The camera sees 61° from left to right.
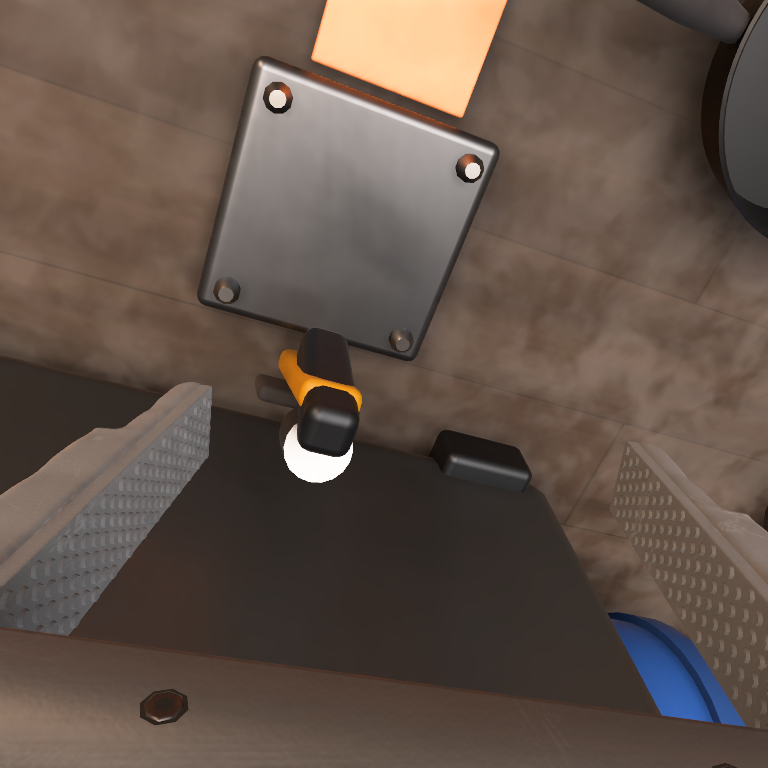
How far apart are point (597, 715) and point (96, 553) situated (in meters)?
0.100

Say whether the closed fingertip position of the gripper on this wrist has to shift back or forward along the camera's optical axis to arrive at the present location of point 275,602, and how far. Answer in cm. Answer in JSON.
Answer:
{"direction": "forward", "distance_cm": 6.0}

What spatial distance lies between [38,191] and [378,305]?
0.183 m

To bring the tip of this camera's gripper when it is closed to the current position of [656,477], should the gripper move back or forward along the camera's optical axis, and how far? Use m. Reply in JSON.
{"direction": "back", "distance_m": 0.029}

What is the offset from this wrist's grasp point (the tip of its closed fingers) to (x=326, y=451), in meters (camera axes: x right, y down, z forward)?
(-0.032, 0.006, 0.047)

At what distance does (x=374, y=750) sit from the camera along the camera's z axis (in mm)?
65

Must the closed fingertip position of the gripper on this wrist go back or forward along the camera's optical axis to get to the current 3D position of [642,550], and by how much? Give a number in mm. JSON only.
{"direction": "back", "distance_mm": 27}

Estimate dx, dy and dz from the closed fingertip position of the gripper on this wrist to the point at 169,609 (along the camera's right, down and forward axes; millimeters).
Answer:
(-90, 64, 40)

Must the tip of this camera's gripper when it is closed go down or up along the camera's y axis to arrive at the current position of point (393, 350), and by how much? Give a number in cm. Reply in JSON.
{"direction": "up", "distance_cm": 4.0}

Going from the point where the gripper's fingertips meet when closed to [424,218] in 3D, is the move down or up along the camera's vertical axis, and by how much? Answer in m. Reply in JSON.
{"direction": "up", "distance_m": 0.107}

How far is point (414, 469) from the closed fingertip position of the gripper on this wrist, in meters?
0.191

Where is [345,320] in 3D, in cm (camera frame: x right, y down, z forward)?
(-2.2, -3.6, 36.9)

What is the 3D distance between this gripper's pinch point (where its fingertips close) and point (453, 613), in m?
0.126

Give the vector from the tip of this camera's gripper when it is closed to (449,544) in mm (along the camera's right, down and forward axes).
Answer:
(25, 63, 135)

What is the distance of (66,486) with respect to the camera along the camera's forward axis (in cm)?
12.9

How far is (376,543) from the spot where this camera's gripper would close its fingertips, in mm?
130

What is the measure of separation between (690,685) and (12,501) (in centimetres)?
37.3

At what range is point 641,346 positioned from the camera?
41.6cm

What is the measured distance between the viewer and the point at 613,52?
0.332 meters

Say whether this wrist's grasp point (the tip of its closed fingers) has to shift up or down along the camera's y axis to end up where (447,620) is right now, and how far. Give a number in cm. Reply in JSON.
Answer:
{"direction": "down", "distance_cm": 8.5}
